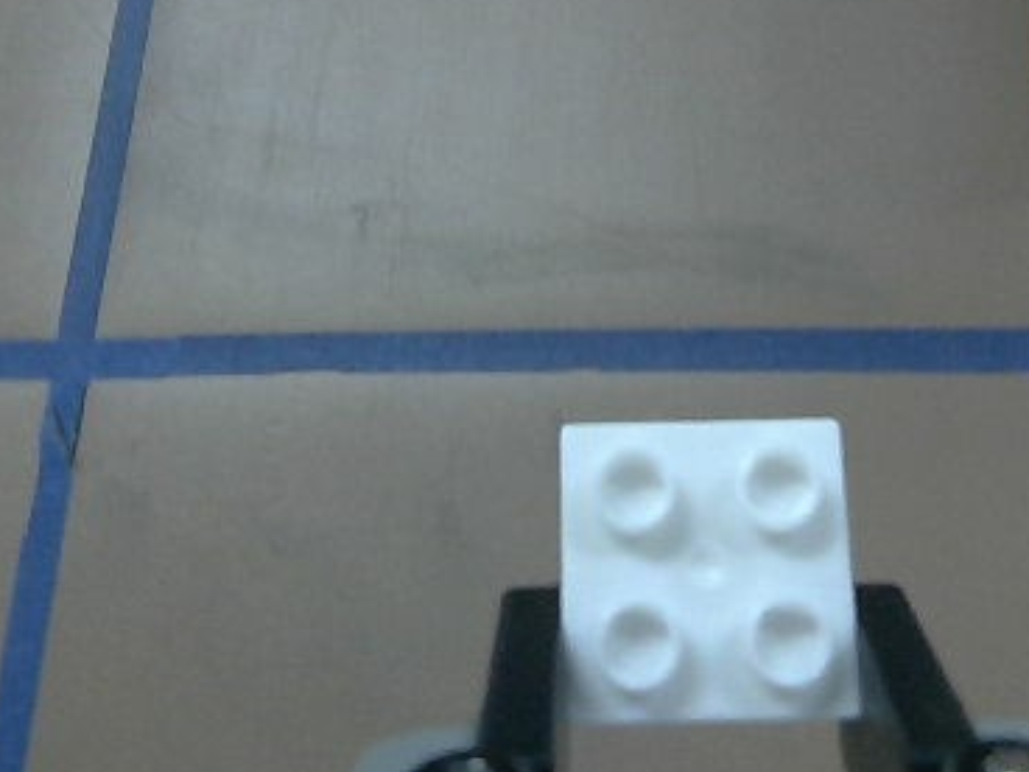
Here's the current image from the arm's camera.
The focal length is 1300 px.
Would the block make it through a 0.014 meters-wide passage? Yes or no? No.
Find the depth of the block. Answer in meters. In camera coordinates, the block has a depth of 0.141 meters.
